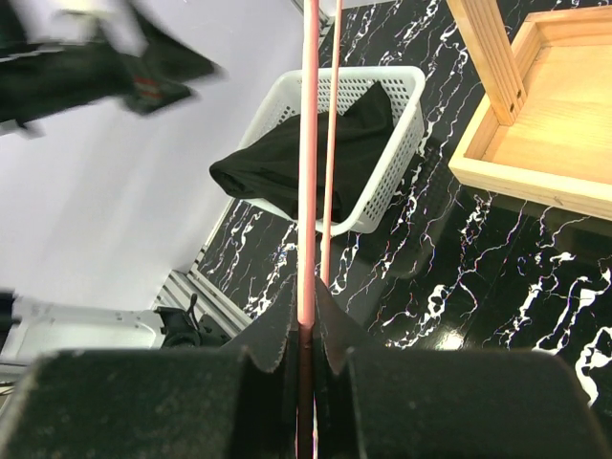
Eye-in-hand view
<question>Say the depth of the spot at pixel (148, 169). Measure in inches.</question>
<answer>Around 31.9 in.</answer>
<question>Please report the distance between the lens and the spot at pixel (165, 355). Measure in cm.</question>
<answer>3.4 cm or so.</answer>
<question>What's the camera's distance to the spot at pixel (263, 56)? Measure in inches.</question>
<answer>I'd say 35.1 in.</answer>
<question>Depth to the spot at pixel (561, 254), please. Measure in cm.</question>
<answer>Its depth is about 41.4 cm.</answer>
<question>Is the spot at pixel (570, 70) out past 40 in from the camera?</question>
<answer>no</answer>
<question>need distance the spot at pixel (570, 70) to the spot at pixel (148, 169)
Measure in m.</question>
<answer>About 0.767 m apart.</answer>
